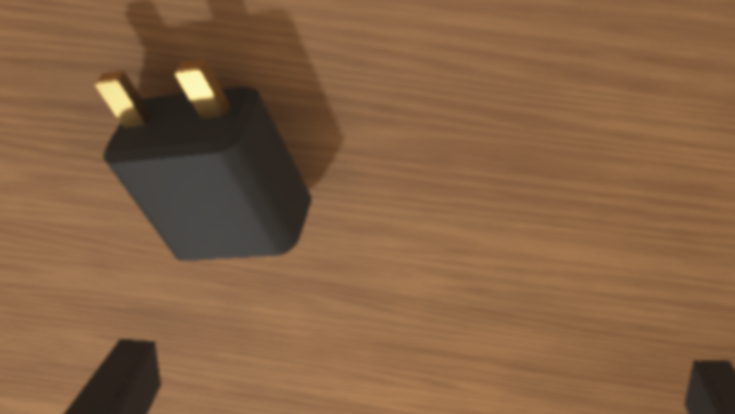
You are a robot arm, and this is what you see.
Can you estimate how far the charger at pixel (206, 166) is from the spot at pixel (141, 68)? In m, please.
Estimated: 0.035 m.

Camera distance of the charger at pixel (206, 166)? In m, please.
It's roughly 0.190 m from the lens.

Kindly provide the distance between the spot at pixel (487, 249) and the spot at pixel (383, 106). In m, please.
That's roughly 0.060 m.

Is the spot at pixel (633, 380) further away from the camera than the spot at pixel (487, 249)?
yes

